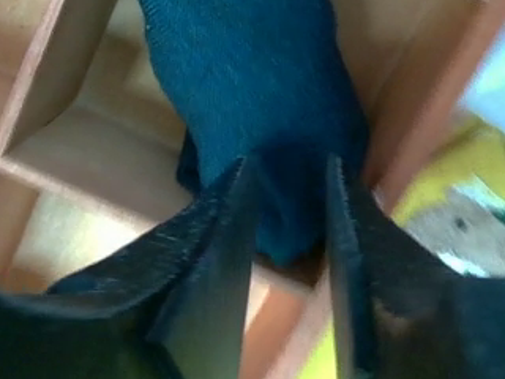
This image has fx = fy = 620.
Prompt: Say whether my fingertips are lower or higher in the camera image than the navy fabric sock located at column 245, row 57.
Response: lower

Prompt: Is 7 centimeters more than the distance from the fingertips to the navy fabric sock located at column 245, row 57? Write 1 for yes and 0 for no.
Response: 1

